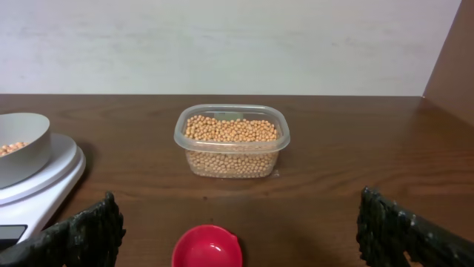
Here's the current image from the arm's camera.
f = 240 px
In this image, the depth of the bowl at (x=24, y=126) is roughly thirty-three centimetres.
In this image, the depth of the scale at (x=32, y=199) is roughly twenty-eight centimetres.
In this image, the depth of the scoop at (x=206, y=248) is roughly twenty-four centimetres.
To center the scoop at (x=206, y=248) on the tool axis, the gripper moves three centimetres left and thirteen centimetres down.
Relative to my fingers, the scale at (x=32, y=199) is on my left.
